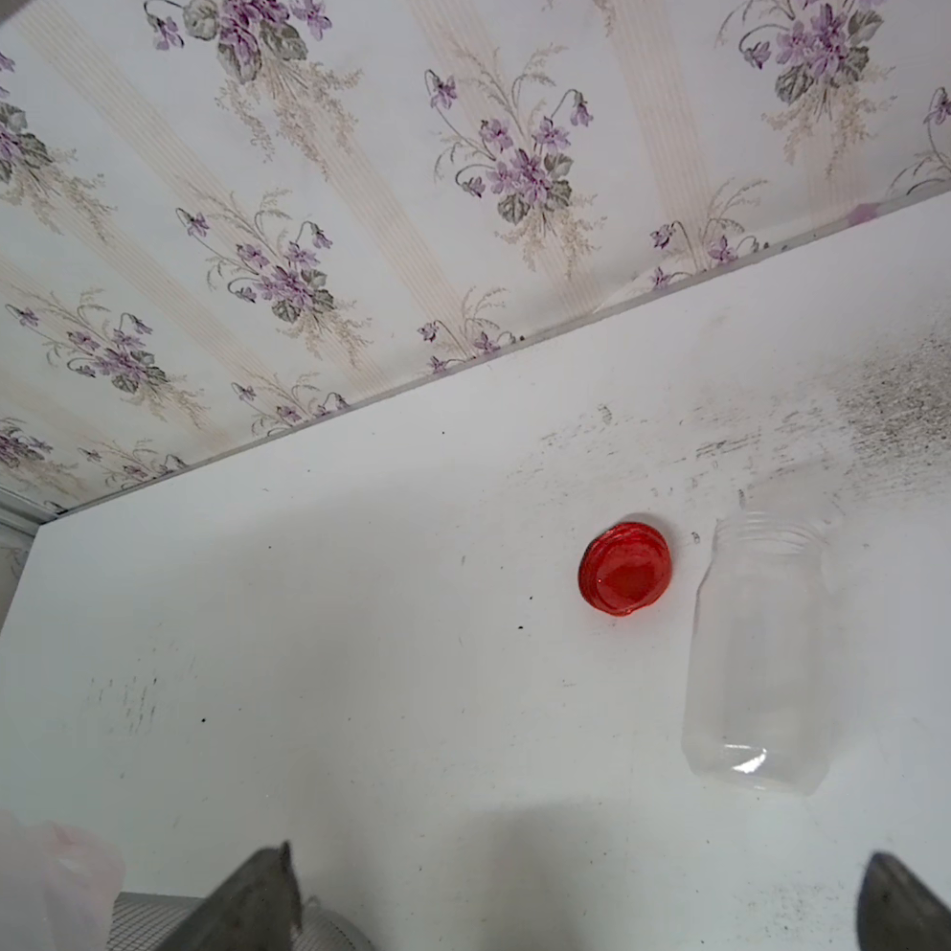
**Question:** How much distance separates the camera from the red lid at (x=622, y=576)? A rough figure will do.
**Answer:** About 44 cm.

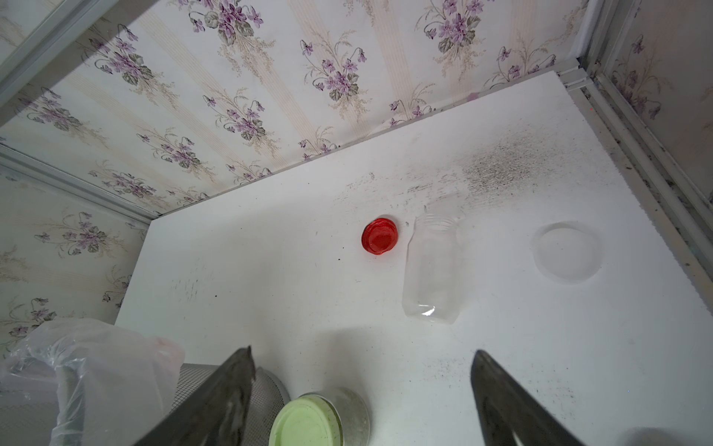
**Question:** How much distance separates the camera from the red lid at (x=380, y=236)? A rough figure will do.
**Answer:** About 44 cm.

